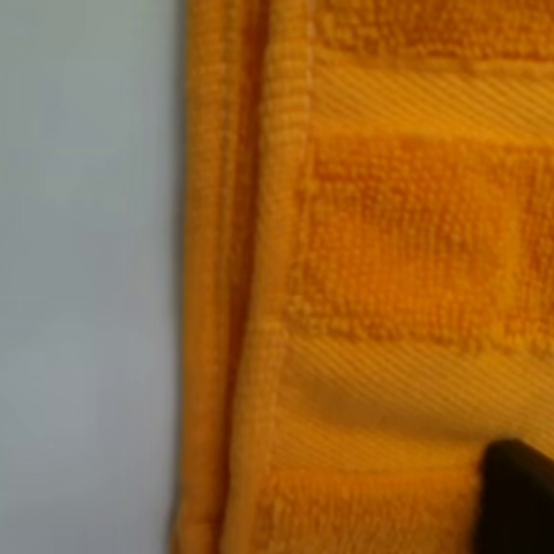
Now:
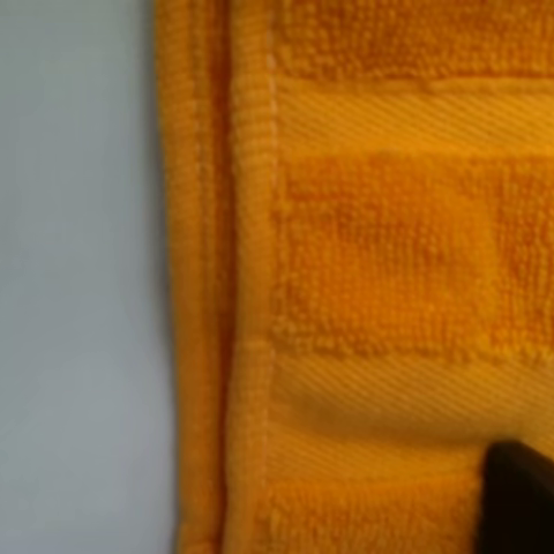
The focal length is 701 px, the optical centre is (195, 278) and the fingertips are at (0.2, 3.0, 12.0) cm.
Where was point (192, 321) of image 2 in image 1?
[203, 293]
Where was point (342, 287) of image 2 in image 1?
[360, 270]
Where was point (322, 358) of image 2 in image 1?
[335, 341]
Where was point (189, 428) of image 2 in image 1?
[194, 407]
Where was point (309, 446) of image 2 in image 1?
[316, 434]
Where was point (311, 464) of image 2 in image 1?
[316, 453]
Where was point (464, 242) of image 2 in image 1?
[489, 232]
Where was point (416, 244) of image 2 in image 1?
[439, 230]
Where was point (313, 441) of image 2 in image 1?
[320, 430]
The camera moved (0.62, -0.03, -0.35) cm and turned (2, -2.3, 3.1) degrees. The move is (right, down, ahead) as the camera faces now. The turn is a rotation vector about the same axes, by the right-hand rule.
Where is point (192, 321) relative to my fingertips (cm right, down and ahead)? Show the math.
Match in image 1: (203, 293)
Lens distortion: small
With the camera's turn undone = (203, 293) rotated by (-2, 2.3, -3.1) degrees = (233, 316)
Parallax in x = 233 − 192 = 41 px
Pixels from centre = 233 − 195 = 38 px
Depth = (focal length × move right − pixels from centre × move ahead) / parallax = (701 × 0.62 − 38 × (-0.35)) / 41 = (434.62 − (-13.3)) / 41 = 447.92 / 41 = 10.9 cm
Right of the camera = (x − centre x) × depth / focal length = (192 − 195) × 10.9 / 701 = 0.0 cm
Down from the camera = (y − centre y) × depth / focal length = (321 − 278) × 10.9 / 701 = 0.7 cm
From the fingertips = (right, down, depth) − fingertips = (0.0, 0.7, 10.9) − (0.2, 3.0, 12.0) = (-0.2, -2.3, -1.1) cm
If I closed now, would that point be between the fingertips? no
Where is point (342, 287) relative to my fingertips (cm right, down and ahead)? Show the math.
Match in image 1: (360, 270)
Lens distortion: small
With the camera's turn undone = (360, 270) rotated by (-2, 2.3, -3.1) degrees = (390, 285)
Parallax in x = 390 − 342 = 48 px
Pixels from centre = 390 − 195 = 195 px
Depth = (focal length × move right − pixels from centre × move ahead) / parallax = (701 × 0.62 − 195 × (-0.35)) / 48 = (434.62 − (-68.25)) / 48 = 502.87 / 48 = 10.5 cm
Right of the camera = (x − centre x) × depth / focal length = (342 − 195) × 10.5 / 701 = 2.2 cm
Down from the camera = (y − centre y) × depth / focal length = (287 − 278) × 10.5 / 701 = 0.1 cm
From the fingertips = (right, down, depth) − fingertips = (2.2, 0.1, 10.5) − (0.2, 3.0, 12.0) = (2.0, -2.9, -1.5) cm
If I closed now, would that point be between the fingertips? no
